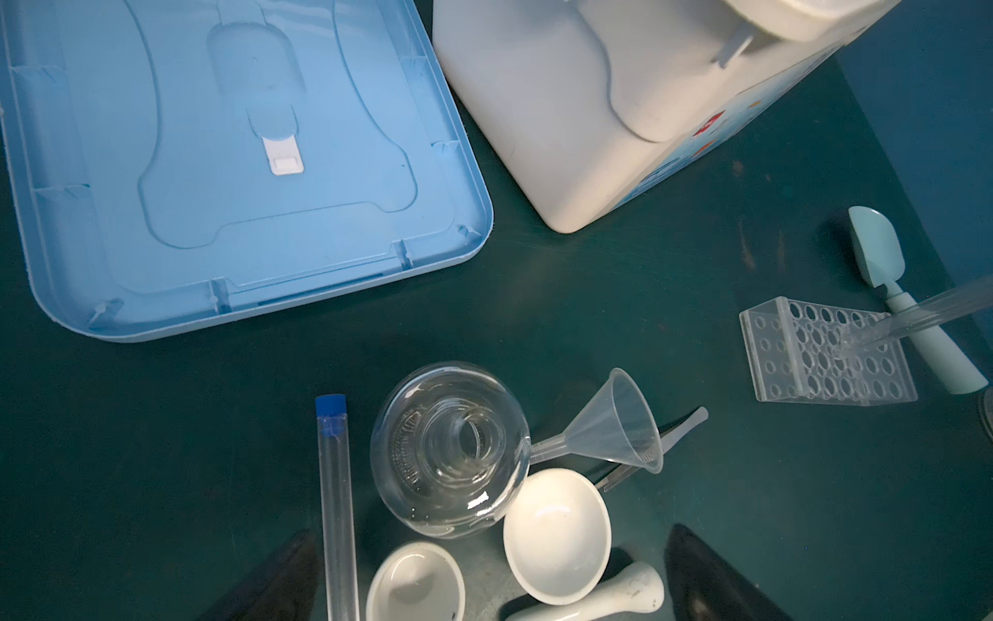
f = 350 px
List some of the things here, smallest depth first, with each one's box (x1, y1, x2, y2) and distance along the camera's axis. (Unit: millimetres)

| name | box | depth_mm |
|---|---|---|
| clear plastic tube | [315, 395, 359, 621] | 179 |
| white ceramic bowl | [366, 541, 465, 621] | 181 |
| white plastic container | [433, 0, 899, 233] | 182 |
| blue plastic lid | [315, 394, 347, 418] | 188 |
| white ceramic bowl | [504, 469, 611, 605] | 200 |
| clear plastic funnel | [530, 368, 663, 474] | 200 |
| blue plastic lid | [0, 0, 492, 341] | 200 |
| metal tweezers | [595, 407, 709, 493] | 232 |

